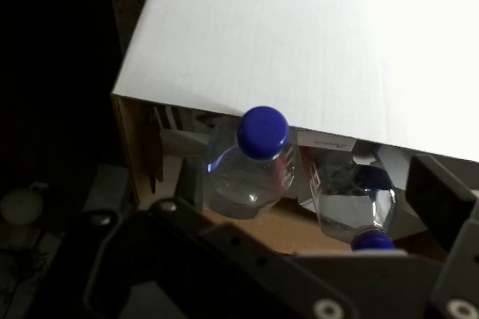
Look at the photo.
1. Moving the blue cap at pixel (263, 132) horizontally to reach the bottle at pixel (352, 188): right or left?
right
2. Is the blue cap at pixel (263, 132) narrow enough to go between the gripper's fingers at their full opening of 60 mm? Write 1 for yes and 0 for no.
1
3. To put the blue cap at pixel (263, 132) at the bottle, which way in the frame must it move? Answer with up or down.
down
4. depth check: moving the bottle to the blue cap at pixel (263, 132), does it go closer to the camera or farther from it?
closer
